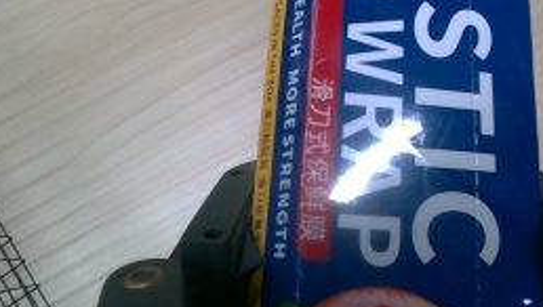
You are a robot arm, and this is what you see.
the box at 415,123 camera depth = 7.7 centimeters
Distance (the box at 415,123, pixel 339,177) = 1.7 centimeters
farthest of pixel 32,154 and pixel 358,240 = pixel 32,154
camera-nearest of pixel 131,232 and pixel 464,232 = pixel 464,232
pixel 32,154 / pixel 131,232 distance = 7.0 centimeters
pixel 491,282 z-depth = 6.8 centimeters
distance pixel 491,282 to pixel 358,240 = 2.2 centimeters
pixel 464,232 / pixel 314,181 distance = 2.6 centimeters
